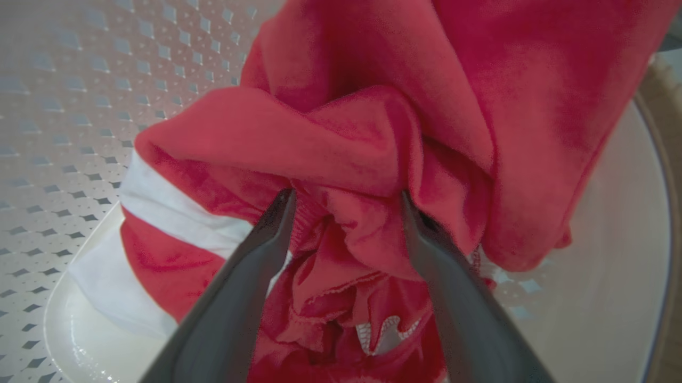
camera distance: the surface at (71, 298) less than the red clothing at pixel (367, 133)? nope
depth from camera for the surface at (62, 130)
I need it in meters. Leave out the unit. 0.10
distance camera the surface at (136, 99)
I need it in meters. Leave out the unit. 0.12
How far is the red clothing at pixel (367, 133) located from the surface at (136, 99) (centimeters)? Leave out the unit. 12
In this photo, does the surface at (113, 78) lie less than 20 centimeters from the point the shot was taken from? yep
